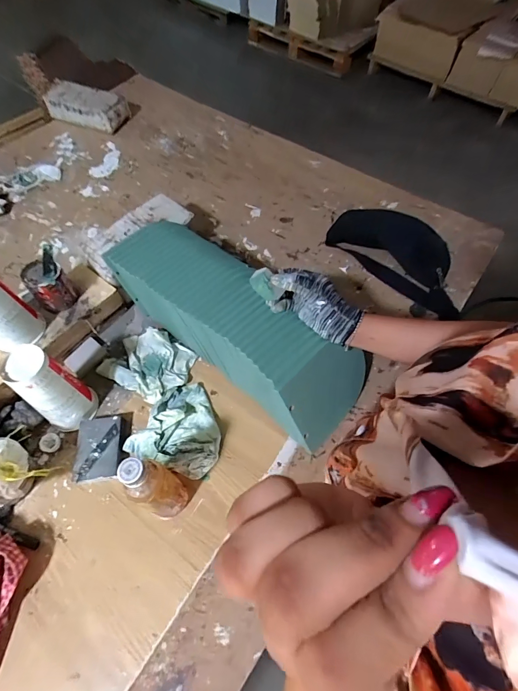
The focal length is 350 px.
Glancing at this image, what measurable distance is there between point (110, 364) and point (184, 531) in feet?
1.086

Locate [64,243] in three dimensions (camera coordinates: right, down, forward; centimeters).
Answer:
(-47.0, -24.6, 85.8)

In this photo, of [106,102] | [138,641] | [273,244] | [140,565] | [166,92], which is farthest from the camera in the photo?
[166,92]

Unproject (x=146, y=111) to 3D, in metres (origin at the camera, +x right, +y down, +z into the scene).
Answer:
(-0.356, -0.738, 1.122)

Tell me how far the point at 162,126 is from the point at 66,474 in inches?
40.29

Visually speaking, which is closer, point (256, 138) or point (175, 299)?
point (175, 299)

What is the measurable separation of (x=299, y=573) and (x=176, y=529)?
49.9 cm

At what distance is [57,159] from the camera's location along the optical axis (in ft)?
3.402

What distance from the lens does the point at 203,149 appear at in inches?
41.12

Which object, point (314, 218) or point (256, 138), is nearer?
point (314, 218)

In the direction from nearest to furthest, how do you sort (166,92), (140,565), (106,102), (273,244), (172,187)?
(140,565), (273,244), (172,187), (106,102), (166,92)

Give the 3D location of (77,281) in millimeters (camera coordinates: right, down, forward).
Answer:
(-358, -127, 700)

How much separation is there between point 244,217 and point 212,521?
688mm

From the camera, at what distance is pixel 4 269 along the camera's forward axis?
80.7 cm

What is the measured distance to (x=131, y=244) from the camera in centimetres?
67.6

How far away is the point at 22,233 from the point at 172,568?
83.3 centimetres

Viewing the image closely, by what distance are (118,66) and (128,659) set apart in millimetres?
2311

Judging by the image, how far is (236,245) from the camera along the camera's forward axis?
0.846 meters

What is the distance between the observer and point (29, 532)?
21.22 inches

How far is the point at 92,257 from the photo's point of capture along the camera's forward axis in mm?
709

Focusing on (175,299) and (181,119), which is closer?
(175,299)

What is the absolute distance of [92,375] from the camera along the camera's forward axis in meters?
0.670

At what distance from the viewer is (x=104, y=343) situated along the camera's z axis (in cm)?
71.4
